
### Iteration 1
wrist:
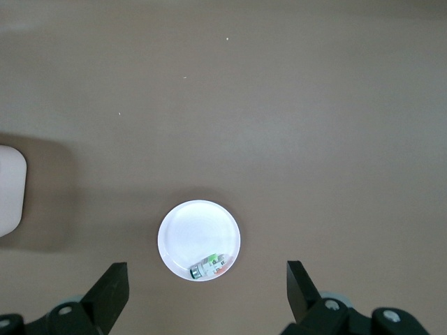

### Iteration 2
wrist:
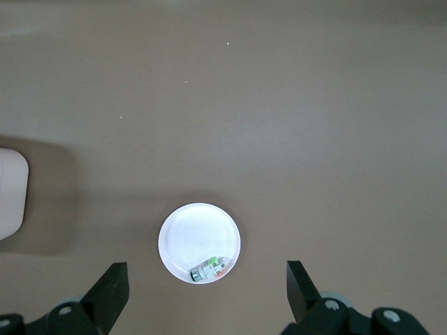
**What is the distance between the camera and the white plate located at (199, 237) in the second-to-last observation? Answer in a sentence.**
From the lens, the white plate located at (199, 237) in the second-to-last observation is about 617 mm away.

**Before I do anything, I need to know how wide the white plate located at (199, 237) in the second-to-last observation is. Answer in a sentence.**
From the image, the width of the white plate located at (199, 237) in the second-to-last observation is estimated at 186 mm.

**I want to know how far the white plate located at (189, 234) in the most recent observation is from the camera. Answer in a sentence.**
The white plate located at (189, 234) in the most recent observation appears at a camera distance of 620 mm.

